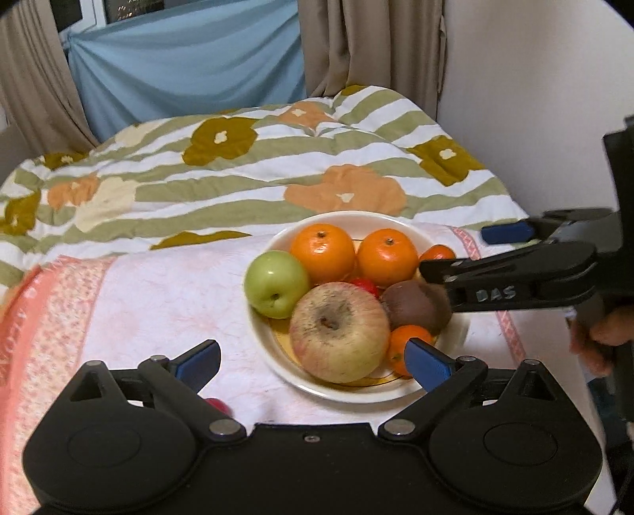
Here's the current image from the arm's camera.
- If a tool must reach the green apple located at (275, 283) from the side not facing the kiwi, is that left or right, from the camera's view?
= left
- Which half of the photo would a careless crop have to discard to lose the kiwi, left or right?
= right
